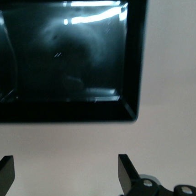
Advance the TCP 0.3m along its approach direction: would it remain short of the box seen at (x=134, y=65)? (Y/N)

N

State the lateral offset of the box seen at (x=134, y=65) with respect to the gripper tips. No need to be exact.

0.13m to the right

